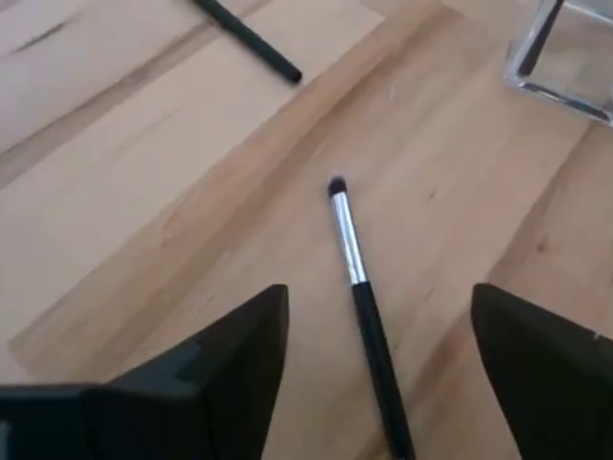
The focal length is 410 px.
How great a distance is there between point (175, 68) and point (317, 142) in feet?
0.207

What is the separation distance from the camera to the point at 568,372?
0.063 meters

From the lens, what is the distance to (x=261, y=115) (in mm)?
154

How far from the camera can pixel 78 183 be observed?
143 mm

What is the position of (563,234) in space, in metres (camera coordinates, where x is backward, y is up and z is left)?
(-0.133, -0.001, -0.088)

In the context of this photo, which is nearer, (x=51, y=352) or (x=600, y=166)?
(x=51, y=352)

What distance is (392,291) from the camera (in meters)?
0.126

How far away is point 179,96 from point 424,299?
0.114 m

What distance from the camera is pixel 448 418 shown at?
0.111m

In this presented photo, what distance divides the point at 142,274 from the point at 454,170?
0.108m

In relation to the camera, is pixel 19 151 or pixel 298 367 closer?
pixel 298 367

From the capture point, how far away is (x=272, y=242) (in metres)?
0.133

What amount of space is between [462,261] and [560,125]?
7.3cm

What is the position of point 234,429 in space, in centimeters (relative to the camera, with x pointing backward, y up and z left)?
(-7.0, -3.3, 1.2)

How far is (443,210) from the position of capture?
0.450 feet

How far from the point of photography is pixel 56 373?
0.389 ft

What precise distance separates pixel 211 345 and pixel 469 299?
0.277ft

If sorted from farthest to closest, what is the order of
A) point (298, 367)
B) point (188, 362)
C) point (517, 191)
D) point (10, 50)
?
point (10, 50)
point (517, 191)
point (298, 367)
point (188, 362)

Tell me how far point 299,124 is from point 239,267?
57 millimetres

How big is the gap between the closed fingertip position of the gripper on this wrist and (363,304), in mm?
15

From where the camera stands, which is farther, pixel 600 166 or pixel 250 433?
pixel 600 166

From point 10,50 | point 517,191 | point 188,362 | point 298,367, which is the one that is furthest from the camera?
point 10,50

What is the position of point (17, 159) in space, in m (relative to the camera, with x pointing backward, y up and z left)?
(-0.147, 0.024, 0.096)

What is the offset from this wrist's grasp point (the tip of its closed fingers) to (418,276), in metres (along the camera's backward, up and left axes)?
(-0.020, 0.005, -0.015)

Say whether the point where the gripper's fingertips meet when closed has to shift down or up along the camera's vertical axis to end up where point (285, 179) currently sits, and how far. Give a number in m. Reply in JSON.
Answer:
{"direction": "up", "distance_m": 0.037}

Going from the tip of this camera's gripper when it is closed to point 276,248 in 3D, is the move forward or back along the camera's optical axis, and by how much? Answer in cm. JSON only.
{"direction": "forward", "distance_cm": 2.5}

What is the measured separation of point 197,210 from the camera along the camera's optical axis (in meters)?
0.138
